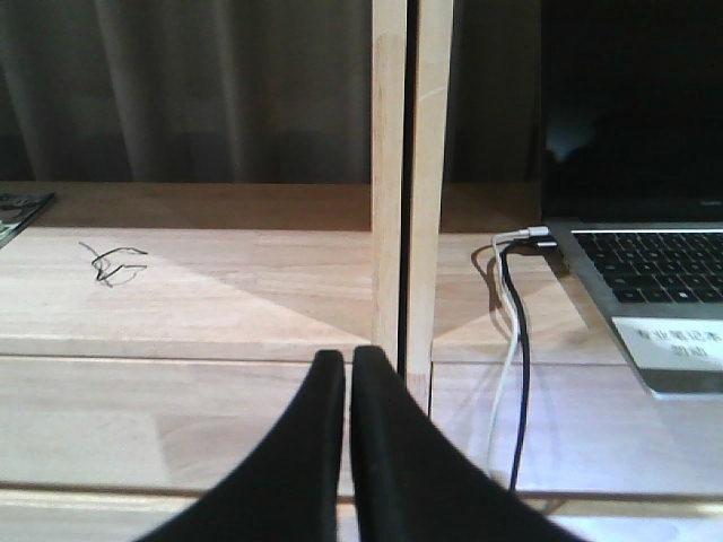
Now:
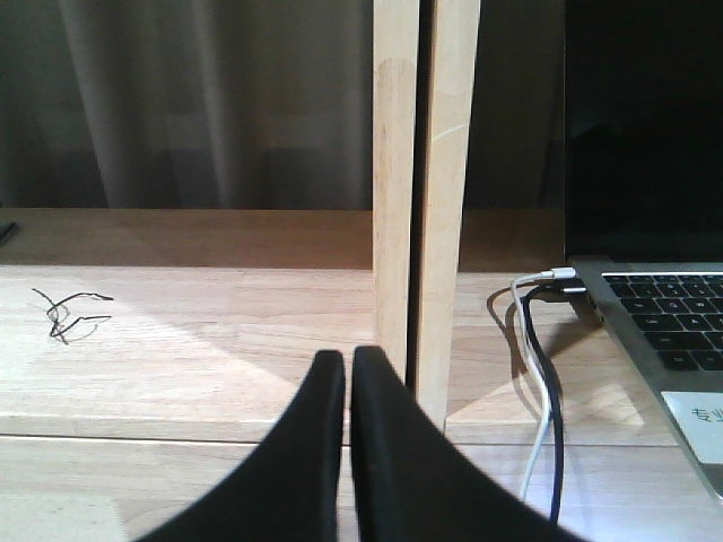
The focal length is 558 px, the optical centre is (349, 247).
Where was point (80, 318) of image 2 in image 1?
[121, 267]
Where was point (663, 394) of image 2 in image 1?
[614, 320]
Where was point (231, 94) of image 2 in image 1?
[245, 80]
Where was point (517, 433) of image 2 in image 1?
[491, 352]
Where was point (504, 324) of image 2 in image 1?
[485, 272]
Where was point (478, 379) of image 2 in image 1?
[460, 313]
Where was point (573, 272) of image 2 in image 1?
[546, 230]
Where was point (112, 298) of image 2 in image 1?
[147, 252]
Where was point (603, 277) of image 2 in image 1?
[572, 234]
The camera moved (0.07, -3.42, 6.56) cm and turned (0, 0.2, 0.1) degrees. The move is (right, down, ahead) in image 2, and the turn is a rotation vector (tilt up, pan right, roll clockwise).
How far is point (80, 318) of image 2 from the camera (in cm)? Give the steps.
Same point in image 1: (121, 267)
Lens distortion: small
Corrected for the turn = (121, 267) rotated by (0, -0.2, -0.1) degrees = (119, 267)
Shift in y = 267 - 318 = -51 px
Pixels from centre = 267 - 247 = 20 px
Depth = (focal length · move down - pixels from centre · move ahead) / shift = (558 · (-3.42) - 20 · 6.56) / (-51) = (-1908.36 - 131.2) / (-51) = -2039.56 / (-51) = 40.0 cm
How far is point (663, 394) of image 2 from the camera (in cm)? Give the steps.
Same point in image 1: (614, 320)
Lens distortion: small
Corrected for the turn = (614, 320) rotated by (0, -0.2, -0.1) degrees = (612, 319)
Shift in y = 319 - 394 = -75 px
Pixels from centre = 319 - 247 = 72 px
Depth = (focal length · move down - pixels from centre · move ahead) / shift = (558 · (-3.42) - 72 · 6.56) / (-75) = (-1908.36 - 472.32) / (-75) = -2380.68 / (-75) = 31.7 cm
